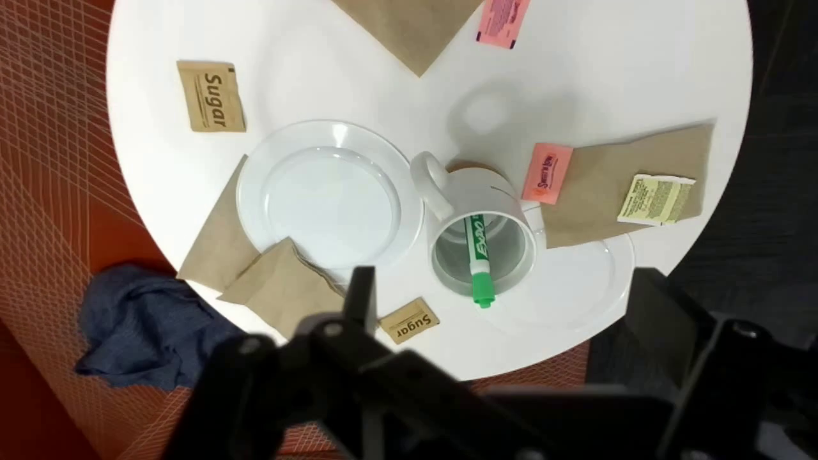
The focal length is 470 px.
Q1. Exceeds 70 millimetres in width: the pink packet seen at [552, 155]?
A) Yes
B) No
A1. B

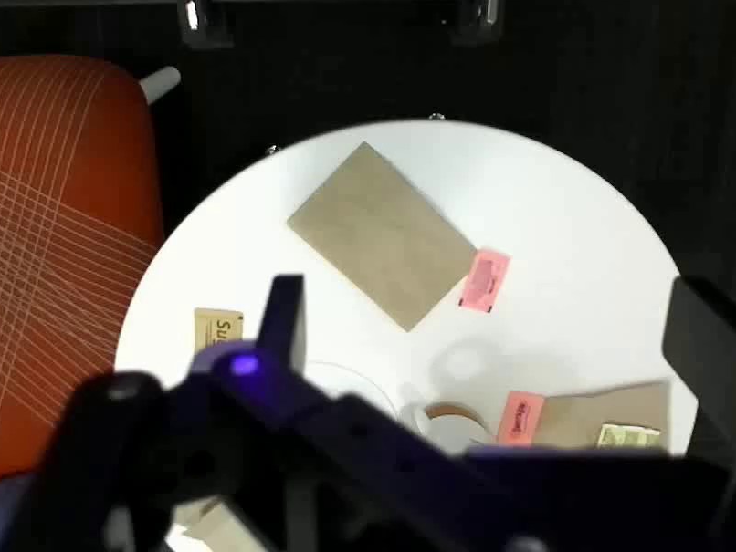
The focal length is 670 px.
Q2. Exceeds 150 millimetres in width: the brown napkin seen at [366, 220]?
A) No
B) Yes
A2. A

